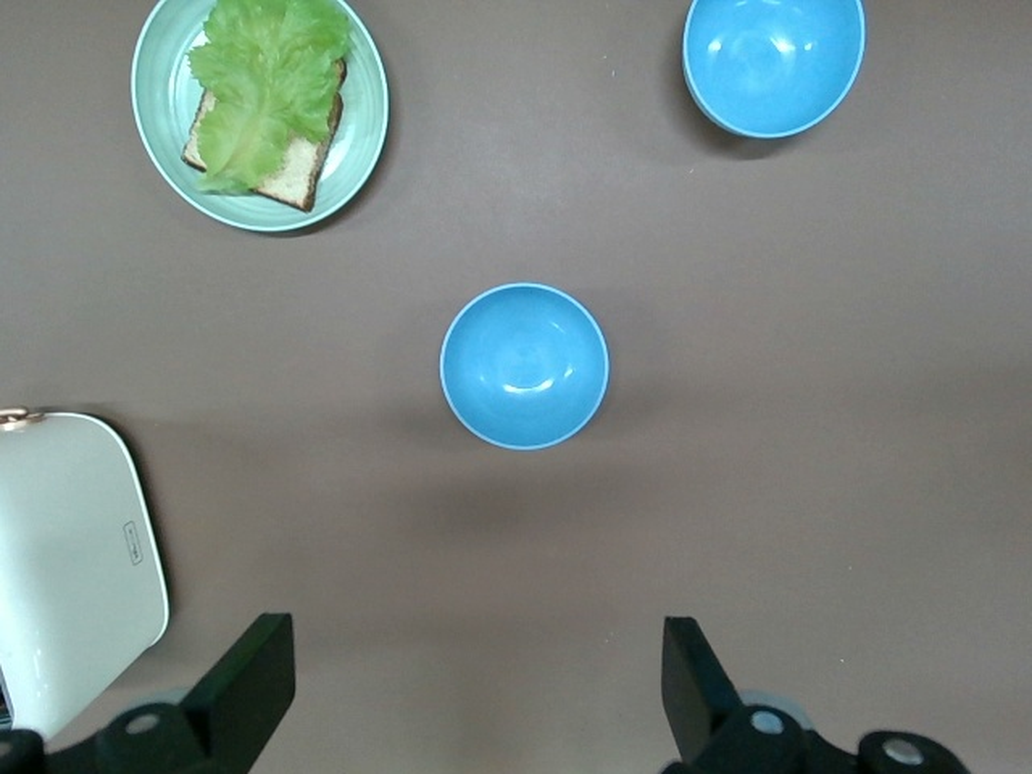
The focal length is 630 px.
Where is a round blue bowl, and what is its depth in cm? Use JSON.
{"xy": [524, 355], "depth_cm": 53.5}
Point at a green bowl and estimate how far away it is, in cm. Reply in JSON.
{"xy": [166, 89], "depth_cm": 49.3}
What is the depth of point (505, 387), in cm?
53.9
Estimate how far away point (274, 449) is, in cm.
56.3
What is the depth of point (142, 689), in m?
0.61
